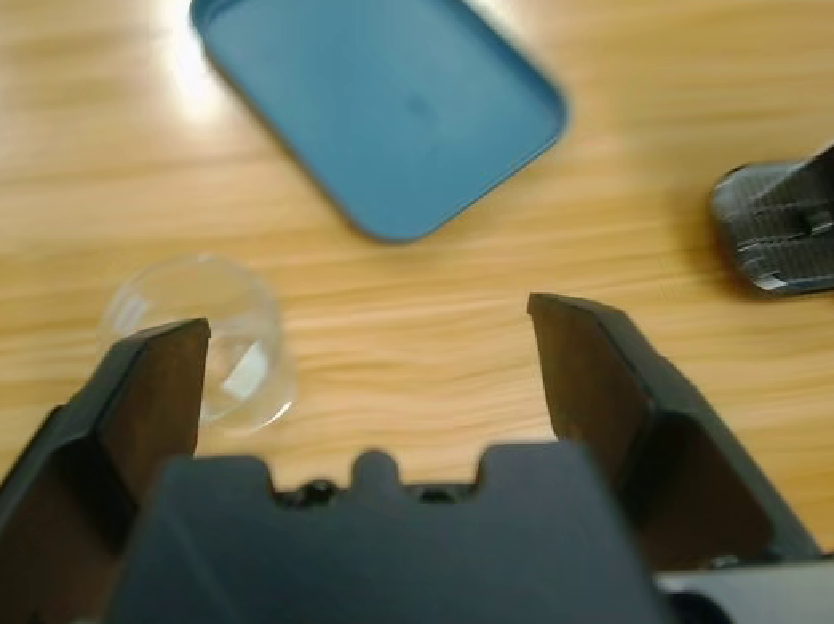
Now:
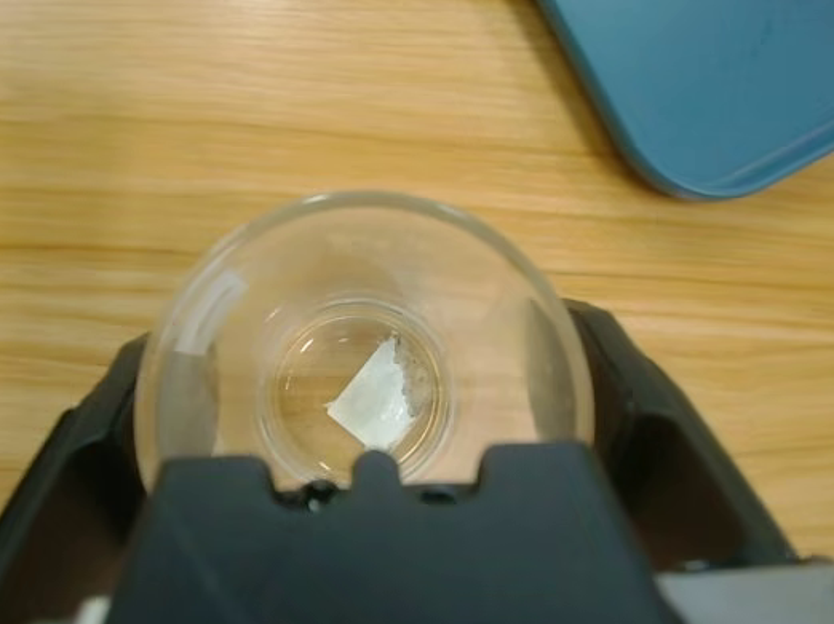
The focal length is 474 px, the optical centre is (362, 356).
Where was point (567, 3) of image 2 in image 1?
[315, 152]
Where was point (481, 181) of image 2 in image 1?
[281, 253]
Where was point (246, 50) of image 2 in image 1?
[140, 208]
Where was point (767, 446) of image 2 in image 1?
[477, 371]
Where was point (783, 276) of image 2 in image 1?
[467, 273]
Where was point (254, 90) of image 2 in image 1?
[147, 227]
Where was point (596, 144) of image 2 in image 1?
[343, 222]
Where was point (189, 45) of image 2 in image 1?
[108, 211]
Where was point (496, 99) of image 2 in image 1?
[283, 209]
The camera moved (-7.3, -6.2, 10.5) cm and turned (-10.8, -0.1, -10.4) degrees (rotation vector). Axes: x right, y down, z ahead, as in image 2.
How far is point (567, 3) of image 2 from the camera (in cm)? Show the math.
In image 1: (315, 152)
Lens distortion: small
Corrected for the turn = (315, 152) rotated by (10.8, 0.1, 10.4) degrees = (361, 30)
Disparity in x = 361 - 567 = -206 px
Pixels from centre = 361 - 362 = -1 px
Depth = (focal length * move right - pixels from centre * move ahead) / disparity = (474 * (-7.3) - (-1) * 10.5) / (-206) = (-3460.2 - (-10.5)) / (-206) = -3449.7 / (-206) = 16.7 cm
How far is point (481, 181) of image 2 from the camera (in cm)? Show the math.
In image 1: (281, 253)
Lens distortion: small
Corrected for the turn = (281, 253) rotated by (10.8, 0.1, 10.4) degrees = (306, 141)
Disparity in x = 306 - 481 = -175 px
Pixels from centre = 306 - 362 = -56 px
Depth = (focal length * move right - pixels from centre * move ahead) / disparity = (474 * (-7.3) - (-56) * 10.5) / (-175) = (-3460.2 - (-588)) / (-175) = -2872.2 / (-175) = 16.4 cm
